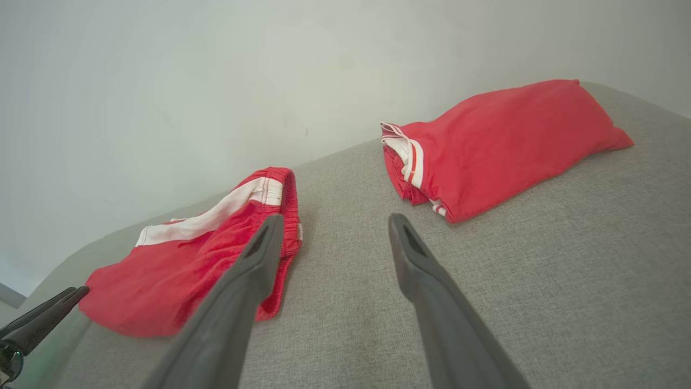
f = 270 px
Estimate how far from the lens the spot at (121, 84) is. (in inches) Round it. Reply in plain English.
From the viewpoint of this photo, the spot at (121, 84) is 19 inches away.
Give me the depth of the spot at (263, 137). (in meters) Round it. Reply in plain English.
The spot at (263, 137) sits 0.55 meters from the camera.
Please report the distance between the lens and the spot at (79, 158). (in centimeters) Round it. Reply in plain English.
From the lens, the spot at (79, 158) is about 57 centimeters away.
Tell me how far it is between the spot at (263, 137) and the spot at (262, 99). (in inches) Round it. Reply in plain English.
Measured point to point, the spot at (263, 137) and the spot at (262, 99) are 3 inches apart.
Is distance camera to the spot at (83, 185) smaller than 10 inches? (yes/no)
No.
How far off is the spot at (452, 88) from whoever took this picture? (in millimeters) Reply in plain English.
From where the picture was taken, the spot at (452, 88) is about 493 millimeters away.
